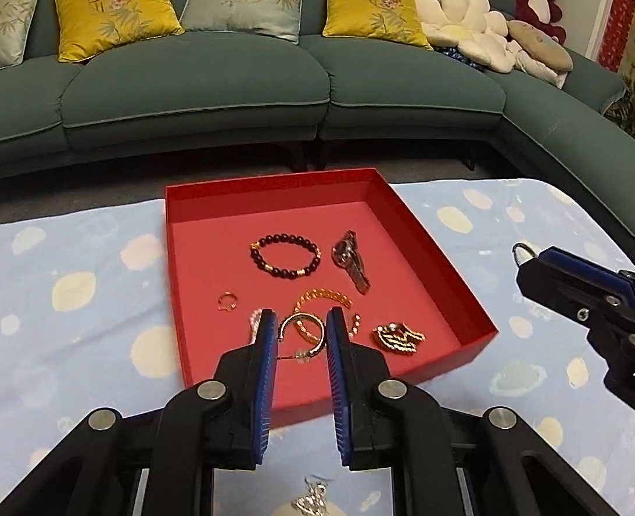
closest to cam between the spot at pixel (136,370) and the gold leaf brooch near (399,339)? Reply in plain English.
Of the spot at pixel (136,370) and the gold leaf brooch near (399,339), nearest the camera position is the spot at pixel (136,370).
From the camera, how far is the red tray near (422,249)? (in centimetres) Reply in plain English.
Looking through the camera, the red tray near (422,249) is about 35.0 centimetres away.
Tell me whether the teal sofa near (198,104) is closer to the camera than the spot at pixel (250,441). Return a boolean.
False
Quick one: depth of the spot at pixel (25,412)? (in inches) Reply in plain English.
In camera coordinates, the spot at pixel (25,412) has a depth of 7.7 inches.
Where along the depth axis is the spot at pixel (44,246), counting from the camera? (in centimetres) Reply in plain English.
The spot at pixel (44,246) appears at a camera distance of 30.9 centimetres.
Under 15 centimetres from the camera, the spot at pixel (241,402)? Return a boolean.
True
